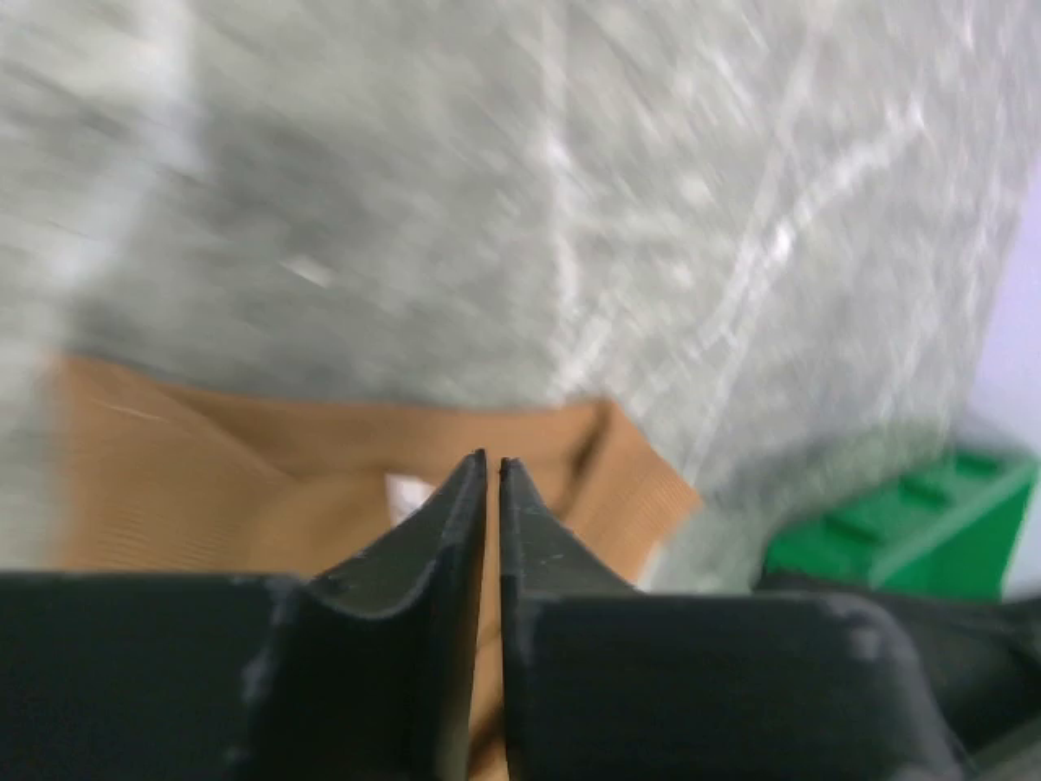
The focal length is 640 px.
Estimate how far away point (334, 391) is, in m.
0.181
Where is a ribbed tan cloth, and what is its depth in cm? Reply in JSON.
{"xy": [189, 479], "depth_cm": 15.5}
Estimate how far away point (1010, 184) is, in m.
0.489
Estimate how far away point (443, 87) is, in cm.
17.6
